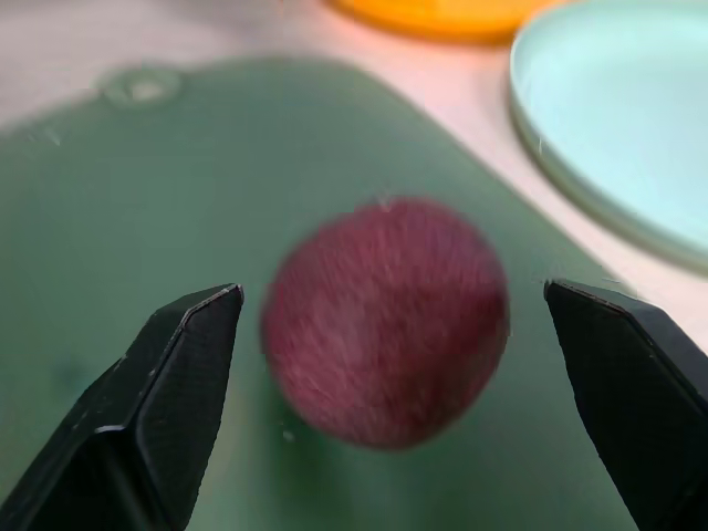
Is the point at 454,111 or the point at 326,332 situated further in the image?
the point at 454,111

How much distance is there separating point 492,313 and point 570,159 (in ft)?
0.404

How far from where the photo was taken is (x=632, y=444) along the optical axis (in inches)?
2.77

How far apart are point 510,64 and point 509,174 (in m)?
0.072

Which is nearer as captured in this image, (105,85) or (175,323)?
(175,323)

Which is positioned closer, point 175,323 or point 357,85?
point 175,323

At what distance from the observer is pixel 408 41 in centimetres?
24.5

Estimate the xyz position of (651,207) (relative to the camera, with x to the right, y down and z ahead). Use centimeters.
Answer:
(12.1, -2.3, 17.3)

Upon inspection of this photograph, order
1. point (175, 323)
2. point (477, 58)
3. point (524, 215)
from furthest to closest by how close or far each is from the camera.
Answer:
point (477, 58), point (524, 215), point (175, 323)

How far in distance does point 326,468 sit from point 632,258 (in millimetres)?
138

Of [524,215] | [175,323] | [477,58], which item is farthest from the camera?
[477,58]

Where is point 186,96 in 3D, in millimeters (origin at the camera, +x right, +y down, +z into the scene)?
(-78, -82, 210)

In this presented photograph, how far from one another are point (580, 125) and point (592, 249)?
71 millimetres

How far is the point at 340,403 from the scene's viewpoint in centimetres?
8.6

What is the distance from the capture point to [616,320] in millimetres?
75

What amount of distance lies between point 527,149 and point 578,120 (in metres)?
0.035

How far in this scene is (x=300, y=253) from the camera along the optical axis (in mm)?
95

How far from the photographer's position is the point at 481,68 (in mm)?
229

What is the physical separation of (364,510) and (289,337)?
43 millimetres

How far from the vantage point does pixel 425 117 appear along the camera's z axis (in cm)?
20.8

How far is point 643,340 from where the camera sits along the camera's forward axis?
0.224 feet

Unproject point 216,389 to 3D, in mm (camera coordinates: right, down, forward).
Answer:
(-25, 23, 81)

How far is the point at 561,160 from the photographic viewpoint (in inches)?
7.29
